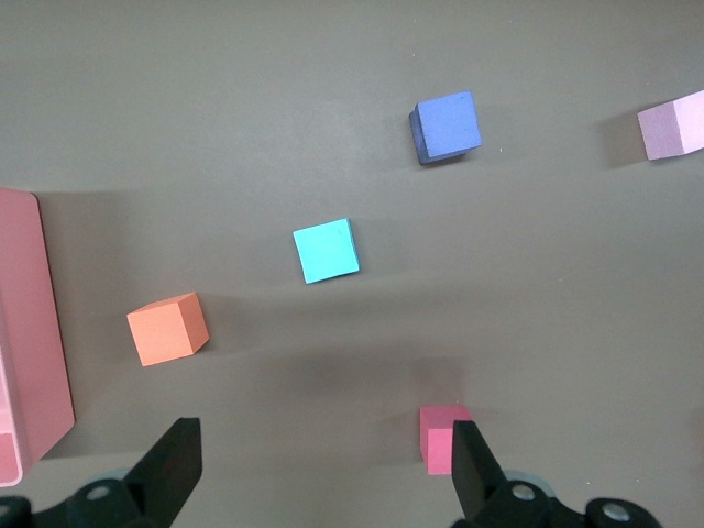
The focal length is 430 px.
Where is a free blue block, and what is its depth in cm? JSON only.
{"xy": [326, 244], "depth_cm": 46.6}
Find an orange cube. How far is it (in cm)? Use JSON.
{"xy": [169, 330], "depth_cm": 47.2}
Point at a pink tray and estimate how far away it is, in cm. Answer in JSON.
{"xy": [35, 395], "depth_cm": 47.5}
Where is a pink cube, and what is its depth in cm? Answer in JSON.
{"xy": [436, 418], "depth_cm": 52.7}
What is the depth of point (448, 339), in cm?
54.6
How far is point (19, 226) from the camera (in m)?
0.472
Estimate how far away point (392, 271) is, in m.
0.533
